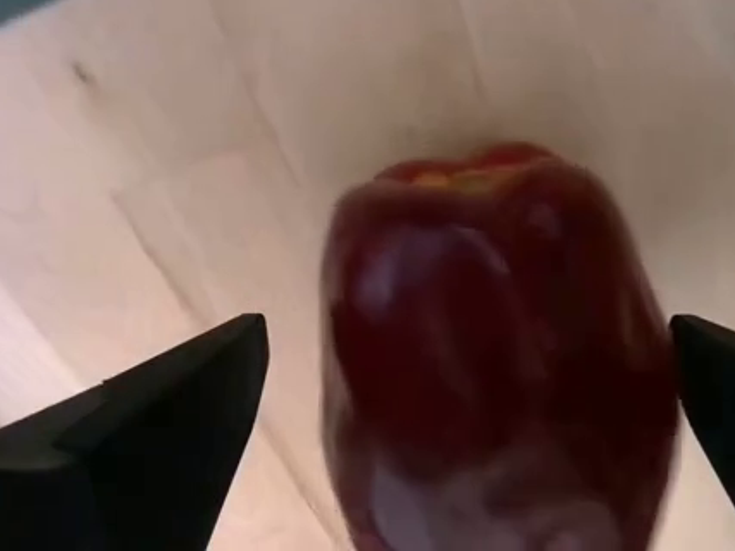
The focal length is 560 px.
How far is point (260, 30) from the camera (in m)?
0.113
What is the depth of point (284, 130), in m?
0.122
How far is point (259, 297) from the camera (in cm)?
14.3
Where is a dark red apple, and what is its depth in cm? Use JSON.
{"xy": [498, 353], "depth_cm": 8.6}
